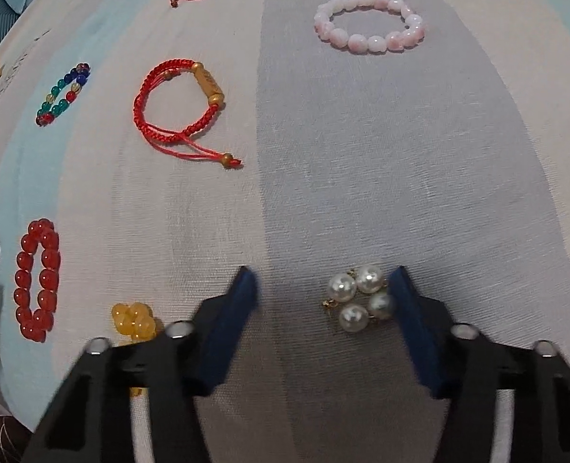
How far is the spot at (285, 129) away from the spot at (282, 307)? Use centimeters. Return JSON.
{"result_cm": 8.4}
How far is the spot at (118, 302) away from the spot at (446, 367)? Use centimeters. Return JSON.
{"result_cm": 14.2}
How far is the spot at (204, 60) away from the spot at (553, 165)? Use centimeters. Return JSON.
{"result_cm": 22.5}
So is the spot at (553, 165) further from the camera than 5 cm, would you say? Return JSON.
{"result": true}
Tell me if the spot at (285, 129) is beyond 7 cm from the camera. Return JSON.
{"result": true}
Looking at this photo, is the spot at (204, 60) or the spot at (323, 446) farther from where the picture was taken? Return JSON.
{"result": "spot at (204, 60)"}
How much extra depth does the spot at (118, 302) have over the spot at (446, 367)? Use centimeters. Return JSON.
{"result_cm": 6.6}
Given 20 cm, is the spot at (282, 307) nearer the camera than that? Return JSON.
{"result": true}
